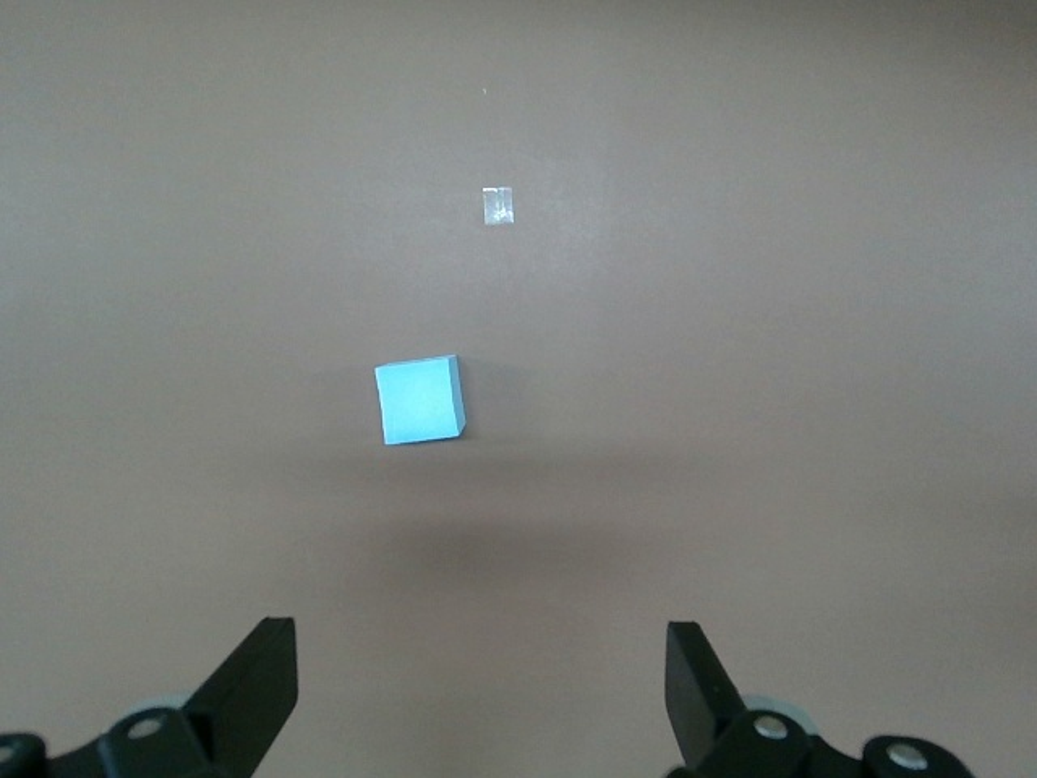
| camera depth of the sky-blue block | 49 cm |
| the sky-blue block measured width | 6 cm |
